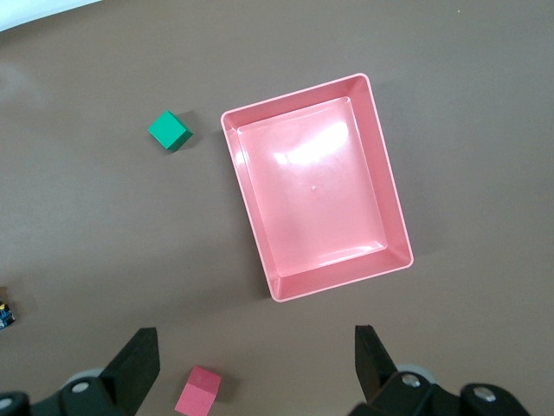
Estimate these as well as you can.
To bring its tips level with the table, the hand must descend 47.7 centimetres.
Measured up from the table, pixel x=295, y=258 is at 0.0 centimetres.
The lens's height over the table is 63.4 centimetres.
